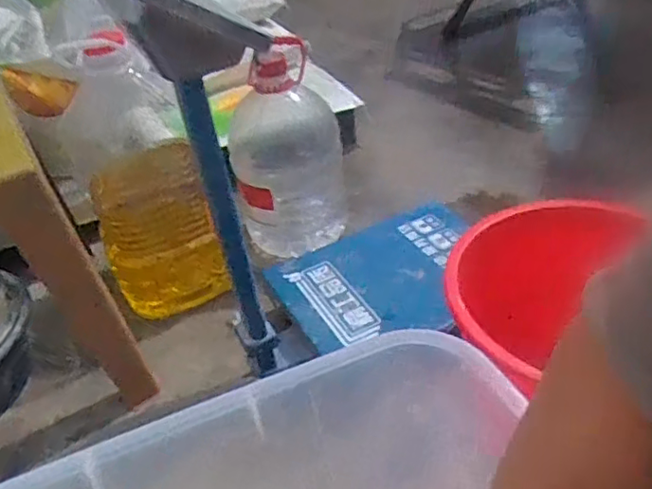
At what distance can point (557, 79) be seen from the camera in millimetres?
2034

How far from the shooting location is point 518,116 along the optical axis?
179.8 cm

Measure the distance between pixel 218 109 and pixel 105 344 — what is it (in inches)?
28.17

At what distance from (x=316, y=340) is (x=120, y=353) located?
31.8 centimetres

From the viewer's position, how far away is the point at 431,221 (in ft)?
3.862

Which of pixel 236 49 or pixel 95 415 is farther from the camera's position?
pixel 95 415

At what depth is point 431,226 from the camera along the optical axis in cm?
116.7

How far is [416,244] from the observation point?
1.131 meters

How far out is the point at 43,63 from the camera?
1.173 metres

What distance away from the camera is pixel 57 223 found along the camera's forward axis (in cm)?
89.6

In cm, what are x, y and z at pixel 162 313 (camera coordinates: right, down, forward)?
(-32.4, 13.6, 117.7)

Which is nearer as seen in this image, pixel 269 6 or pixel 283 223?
pixel 283 223

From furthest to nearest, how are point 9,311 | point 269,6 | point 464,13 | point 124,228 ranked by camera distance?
point 464,13 > point 269,6 > point 124,228 > point 9,311

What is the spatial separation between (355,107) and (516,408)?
1.188 m

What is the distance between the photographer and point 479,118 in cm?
165.5

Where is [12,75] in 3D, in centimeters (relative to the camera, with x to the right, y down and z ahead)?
(-61.5, -33.2, 116.6)

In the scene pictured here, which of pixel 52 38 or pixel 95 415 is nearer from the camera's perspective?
pixel 95 415

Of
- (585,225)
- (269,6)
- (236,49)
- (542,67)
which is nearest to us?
(236,49)

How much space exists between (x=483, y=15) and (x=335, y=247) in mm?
1702

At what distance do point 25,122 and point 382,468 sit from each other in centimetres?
102.4

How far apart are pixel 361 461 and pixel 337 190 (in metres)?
0.885

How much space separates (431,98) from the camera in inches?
68.00

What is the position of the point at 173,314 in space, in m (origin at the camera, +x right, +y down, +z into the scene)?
(-0.305, 0.140, 1.192)
